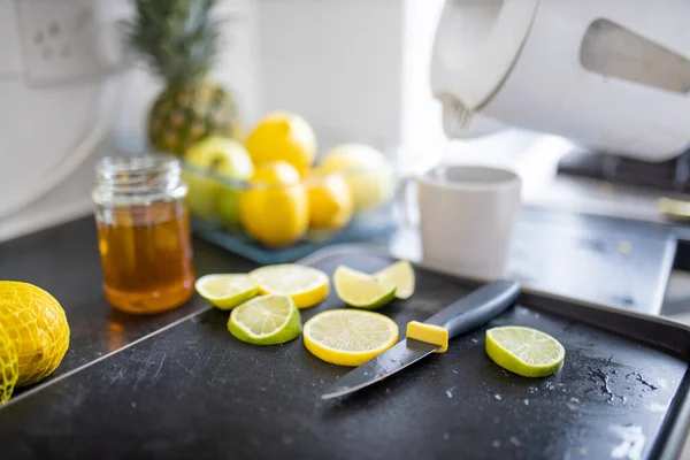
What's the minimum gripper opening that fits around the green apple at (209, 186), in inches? around 2.9in
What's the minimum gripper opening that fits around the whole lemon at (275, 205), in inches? around 2.3in
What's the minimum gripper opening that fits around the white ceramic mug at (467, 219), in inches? around 3.4in
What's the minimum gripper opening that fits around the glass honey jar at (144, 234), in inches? around 2.7in
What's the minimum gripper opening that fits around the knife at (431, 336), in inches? around 0.9in
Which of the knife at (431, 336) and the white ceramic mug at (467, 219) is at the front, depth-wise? the knife
